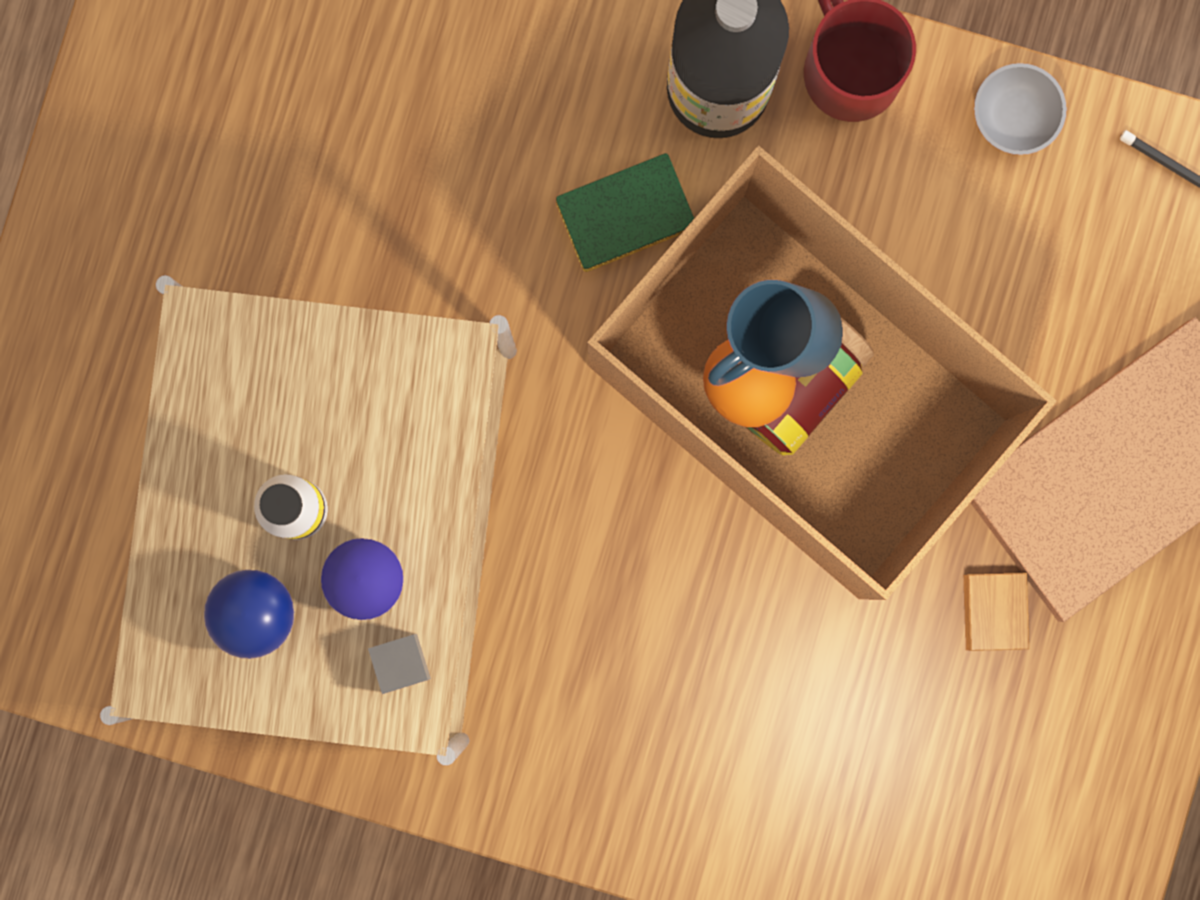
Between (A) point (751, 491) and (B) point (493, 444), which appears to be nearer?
(A) point (751, 491)

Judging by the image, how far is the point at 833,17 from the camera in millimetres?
2221

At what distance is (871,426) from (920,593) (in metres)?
0.146

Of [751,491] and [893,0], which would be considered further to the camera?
[893,0]

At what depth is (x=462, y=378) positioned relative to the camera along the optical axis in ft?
6.748

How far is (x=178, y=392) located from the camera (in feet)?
6.746

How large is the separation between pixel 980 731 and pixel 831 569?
7.82 inches

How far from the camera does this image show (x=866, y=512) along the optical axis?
2.269m

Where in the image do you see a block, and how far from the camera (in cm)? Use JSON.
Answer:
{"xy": [996, 612], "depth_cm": 223.4}

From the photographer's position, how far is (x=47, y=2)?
3099 millimetres

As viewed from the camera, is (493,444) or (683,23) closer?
(683,23)

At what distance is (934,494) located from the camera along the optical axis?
89.36 inches

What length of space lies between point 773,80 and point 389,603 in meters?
0.519

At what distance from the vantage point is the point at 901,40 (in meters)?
2.239

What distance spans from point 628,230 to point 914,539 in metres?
0.355

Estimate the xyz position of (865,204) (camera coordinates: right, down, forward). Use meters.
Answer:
(0.225, -0.208, 2.286)

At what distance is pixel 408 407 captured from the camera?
2.056 meters

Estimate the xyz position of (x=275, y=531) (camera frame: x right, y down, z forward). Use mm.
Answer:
(-237, 59, 1967)

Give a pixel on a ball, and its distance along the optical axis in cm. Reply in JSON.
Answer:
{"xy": [249, 614], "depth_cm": 198.1}
